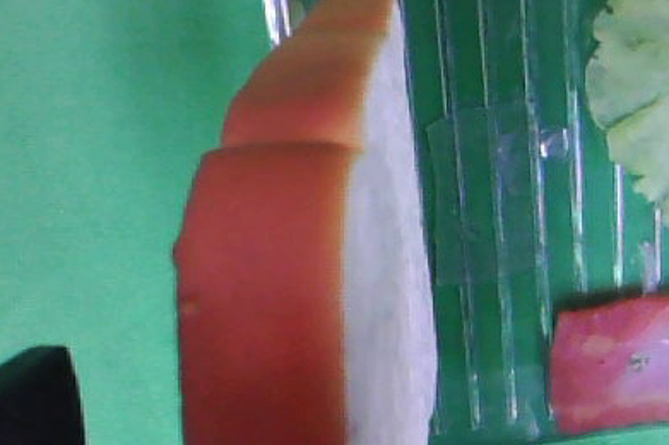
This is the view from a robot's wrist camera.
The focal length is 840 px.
What move in the plane at right angles to the fingers makes the tool tip face the bread slice @ column 307, row 326 head-on? I need it in inches. 0.5 in left; 0.9 in up
How far does the camera sit from the bread slice @ column 307, row 326? I need it in inches. 3.8 in
